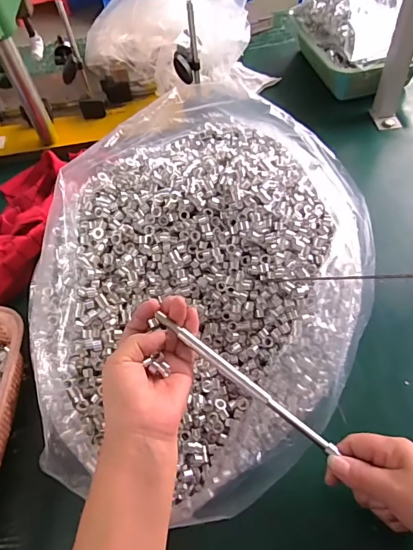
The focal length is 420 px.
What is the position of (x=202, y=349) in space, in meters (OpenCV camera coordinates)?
(-0.004, 0.072, 0.406)

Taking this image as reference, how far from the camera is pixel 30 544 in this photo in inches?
16.48

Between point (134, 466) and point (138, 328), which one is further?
point (138, 328)

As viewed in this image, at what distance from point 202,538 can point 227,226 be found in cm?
31.7

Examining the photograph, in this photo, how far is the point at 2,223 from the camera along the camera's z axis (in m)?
0.59

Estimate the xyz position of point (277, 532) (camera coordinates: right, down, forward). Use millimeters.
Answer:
(66, 241, 392)

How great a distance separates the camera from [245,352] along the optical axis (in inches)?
17.88

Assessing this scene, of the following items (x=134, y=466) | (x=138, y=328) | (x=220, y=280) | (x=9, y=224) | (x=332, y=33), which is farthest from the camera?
(x=332, y=33)

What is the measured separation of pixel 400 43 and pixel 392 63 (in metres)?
0.04

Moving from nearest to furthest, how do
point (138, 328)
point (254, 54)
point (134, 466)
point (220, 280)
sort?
point (134, 466) → point (138, 328) → point (220, 280) → point (254, 54)

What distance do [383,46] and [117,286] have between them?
585 mm

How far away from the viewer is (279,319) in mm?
456

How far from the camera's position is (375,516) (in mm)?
380

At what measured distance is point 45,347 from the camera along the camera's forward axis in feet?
1.46

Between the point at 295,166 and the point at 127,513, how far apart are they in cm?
43.8

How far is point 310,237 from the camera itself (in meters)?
0.48

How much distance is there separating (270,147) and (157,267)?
0.831 ft

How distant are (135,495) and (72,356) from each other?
165mm

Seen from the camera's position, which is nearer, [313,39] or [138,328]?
[138,328]

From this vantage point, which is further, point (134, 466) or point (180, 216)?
point (180, 216)

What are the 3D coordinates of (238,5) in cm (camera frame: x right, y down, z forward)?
(5.6, -46.4, 71.8)

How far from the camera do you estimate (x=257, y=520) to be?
0.40m

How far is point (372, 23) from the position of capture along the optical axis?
27.71 inches
